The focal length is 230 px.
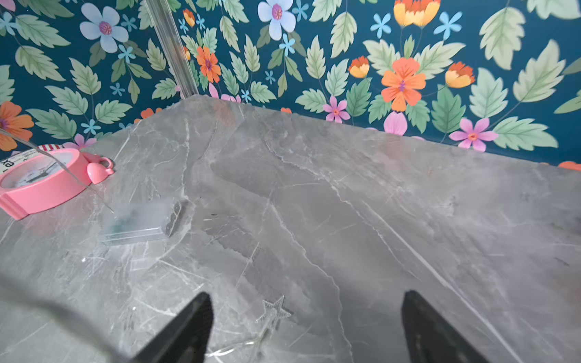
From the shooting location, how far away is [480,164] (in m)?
0.32

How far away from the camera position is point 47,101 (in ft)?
1.62

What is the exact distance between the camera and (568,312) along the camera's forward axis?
182 millimetres

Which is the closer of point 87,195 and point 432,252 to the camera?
point 432,252

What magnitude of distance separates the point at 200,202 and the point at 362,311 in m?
0.24

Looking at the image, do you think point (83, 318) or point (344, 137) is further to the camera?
point (344, 137)

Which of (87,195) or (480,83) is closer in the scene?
(480,83)

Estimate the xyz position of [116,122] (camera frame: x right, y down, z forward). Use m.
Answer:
(-0.442, -0.142, 0.602)

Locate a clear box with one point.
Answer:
(139, 221)

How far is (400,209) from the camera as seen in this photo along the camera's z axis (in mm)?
284

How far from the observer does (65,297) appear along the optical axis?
0.25 meters

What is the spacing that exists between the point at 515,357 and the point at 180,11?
796 millimetres

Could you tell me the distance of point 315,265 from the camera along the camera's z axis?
0.24 meters

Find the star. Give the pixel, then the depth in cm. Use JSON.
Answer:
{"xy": [274, 314], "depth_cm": 21.3}

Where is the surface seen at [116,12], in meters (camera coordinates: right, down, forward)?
(-0.400, -0.364, 0.537)

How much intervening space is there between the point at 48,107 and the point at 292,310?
63.6 centimetres

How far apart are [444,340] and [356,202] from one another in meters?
0.24

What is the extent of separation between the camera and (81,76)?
52.5cm

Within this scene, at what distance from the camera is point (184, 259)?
0.27 m
